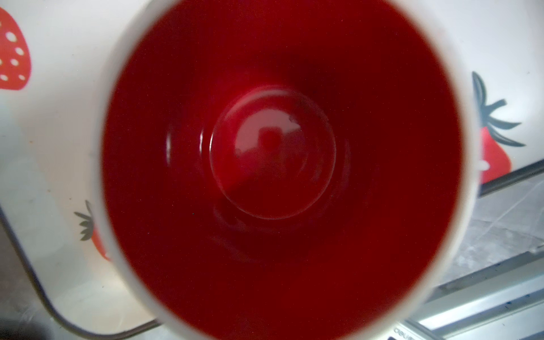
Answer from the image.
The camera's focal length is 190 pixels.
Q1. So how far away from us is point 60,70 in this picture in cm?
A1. 12.2 cm.

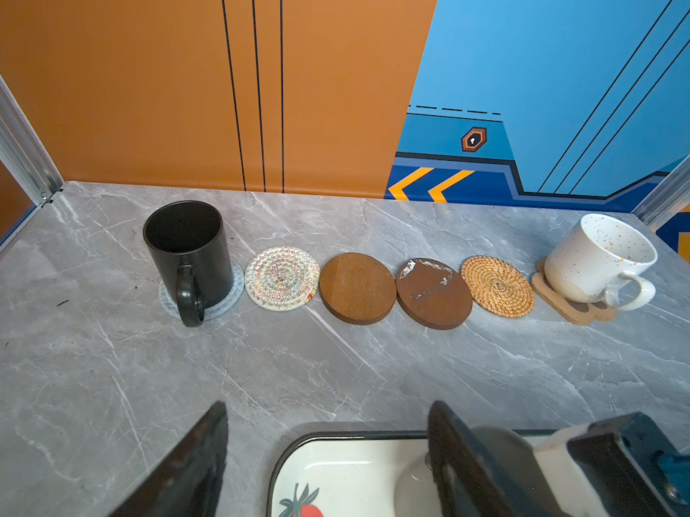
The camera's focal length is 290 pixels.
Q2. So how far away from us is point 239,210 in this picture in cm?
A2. 48.4 cm.

